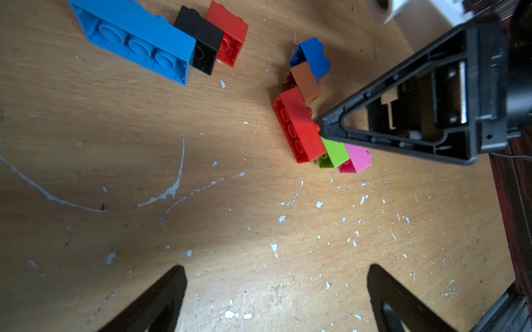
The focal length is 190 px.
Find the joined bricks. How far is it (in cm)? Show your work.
Location: (298, 129)
Endpoints: (283, 91), (315, 159)
Size in the image = √((315 − 283)² + (159 − 91)²) = 75 px
Real size ≈ 6.7 cm
Distance = focal length × real size ÷ size in the image = 190 × 6.7 ÷ 75 = 17.0 cm
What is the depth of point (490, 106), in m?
0.116
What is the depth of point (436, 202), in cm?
34.2
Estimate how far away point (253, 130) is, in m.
0.182
